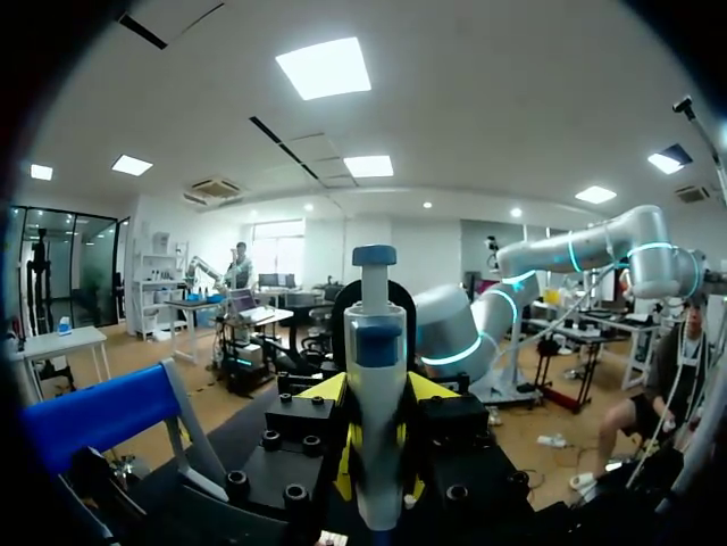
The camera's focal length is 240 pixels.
The point at column 267, row 201: less than 2 meters from camera? Answer yes or no.
Answer:
no
If I'm looking through this camera, how far away is the point at column 424, row 228? Answer in a sentence.
Answer:
In this image, the depth of the point at column 424, row 228 is roughly 5.25 meters.
How far away from the viewer does the point at column 255, row 203 sit? Answer in a sentence.
Answer:
Relative to the camera, the point at column 255, row 203 sits at a depth of 3.93 meters.
Guess how far the point at column 295, row 155 is from the lens. Answer in a sentence.
Answer:
The point at column 295, row 155 is at a depth of 2.59 meters.
Work out how far the point at column 449, row 258 is from the camera's viewpoint. Answer in a sentence.
Answer:
Measured from the camera, the point at column 449, row 258 is 5.21 meters away.
I'd like the distance from the camera to the point at column 292, row 281. Answer in a sentence.
Answer:
Along the camera's viewing axis, the point at column 292, row 281 is 5.33 meters out.
